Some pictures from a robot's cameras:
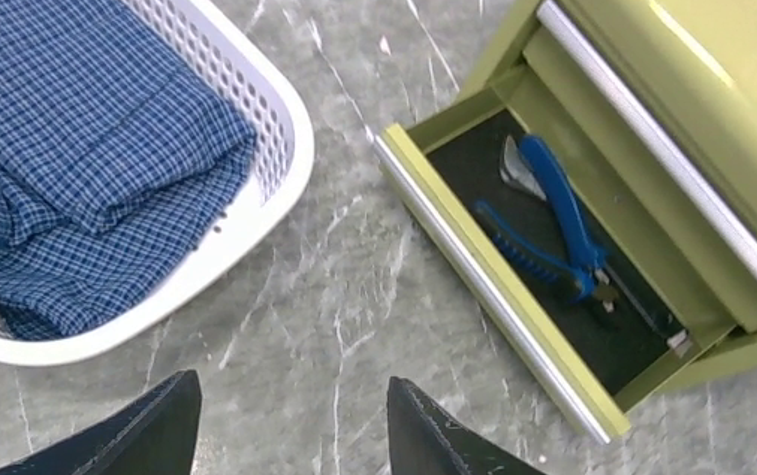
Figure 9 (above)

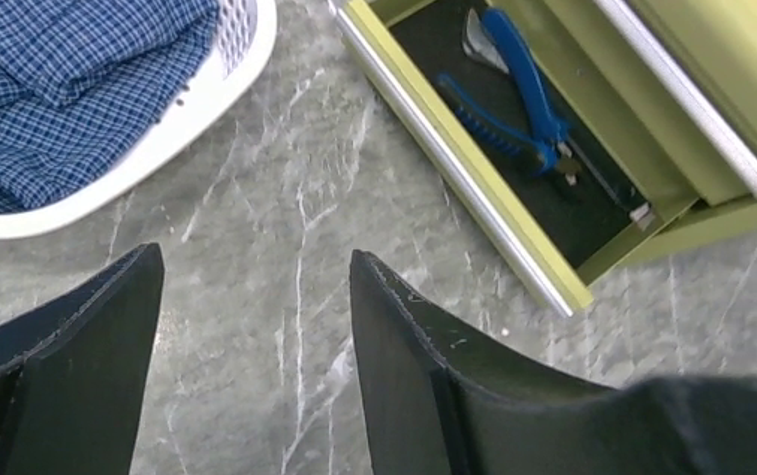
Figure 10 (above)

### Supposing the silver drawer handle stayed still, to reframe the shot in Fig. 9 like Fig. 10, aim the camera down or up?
down

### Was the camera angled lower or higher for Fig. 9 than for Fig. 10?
higher

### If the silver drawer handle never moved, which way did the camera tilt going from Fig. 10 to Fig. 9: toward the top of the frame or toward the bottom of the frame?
toward the top of the frame

